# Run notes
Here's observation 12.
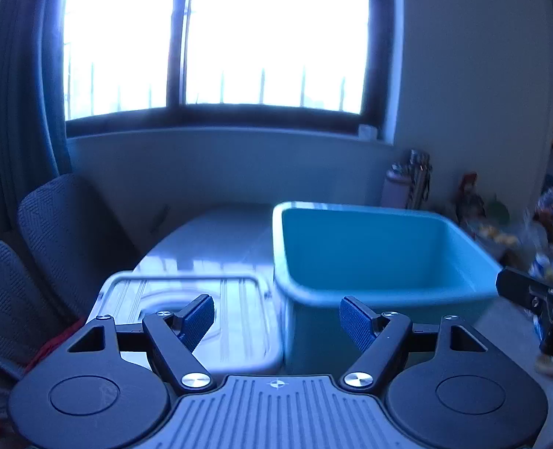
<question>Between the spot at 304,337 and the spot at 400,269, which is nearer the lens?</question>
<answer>The spot at 304,337.</answer>
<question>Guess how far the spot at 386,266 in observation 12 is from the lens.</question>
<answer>Approx. 454 mm.</answer>
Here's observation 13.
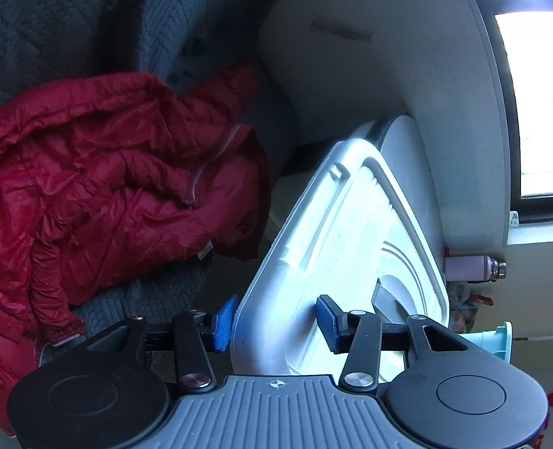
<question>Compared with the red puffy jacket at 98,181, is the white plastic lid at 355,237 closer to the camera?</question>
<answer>Yes.</answer>
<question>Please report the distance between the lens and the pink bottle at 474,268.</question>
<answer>Approx. 700 mm.</answer>
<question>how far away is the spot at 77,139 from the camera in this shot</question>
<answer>Approx. 228 mm.</answer>
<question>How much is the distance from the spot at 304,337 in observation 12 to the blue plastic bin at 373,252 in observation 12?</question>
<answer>Approx. 231 mm.</answer>
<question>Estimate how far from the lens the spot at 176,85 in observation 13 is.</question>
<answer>Approx. 406 mm.</answer>
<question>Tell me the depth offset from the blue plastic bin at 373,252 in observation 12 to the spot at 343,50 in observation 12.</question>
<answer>Approx. 381 mm.</answer>
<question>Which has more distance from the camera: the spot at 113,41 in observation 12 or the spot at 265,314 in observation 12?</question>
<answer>The spot at 113,41 in observation 12.</answer>
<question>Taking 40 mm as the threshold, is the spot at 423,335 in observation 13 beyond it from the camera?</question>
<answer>Yes.</answer>
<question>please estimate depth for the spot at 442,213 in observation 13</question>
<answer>Approx. 729 mm.</answer>
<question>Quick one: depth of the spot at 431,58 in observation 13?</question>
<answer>Approx. 441 mm.</answer>
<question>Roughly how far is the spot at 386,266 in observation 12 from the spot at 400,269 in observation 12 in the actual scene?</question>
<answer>Approx. 30 mm.</answer>
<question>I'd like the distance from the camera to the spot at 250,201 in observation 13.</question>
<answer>Approx. 468 mm.</answer>
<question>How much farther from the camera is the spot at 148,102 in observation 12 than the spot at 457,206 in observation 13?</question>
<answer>225 mm.</answer>
